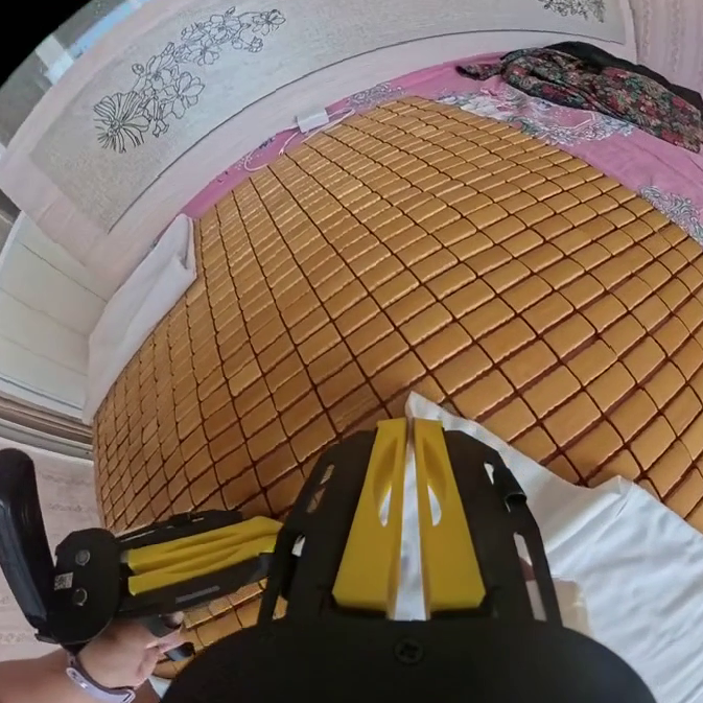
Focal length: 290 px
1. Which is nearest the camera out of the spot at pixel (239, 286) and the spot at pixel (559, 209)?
the spot at pixel (559, 209)
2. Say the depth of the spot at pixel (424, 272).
28.4 centimeters
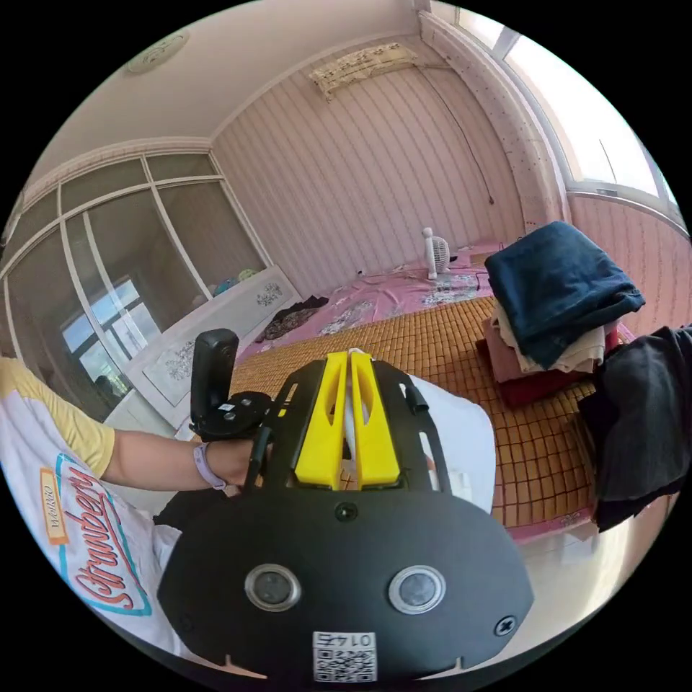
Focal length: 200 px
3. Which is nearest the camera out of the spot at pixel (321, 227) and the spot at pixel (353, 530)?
the spot at pixel (353, 530)
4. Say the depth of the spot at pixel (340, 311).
151.9 centimeters
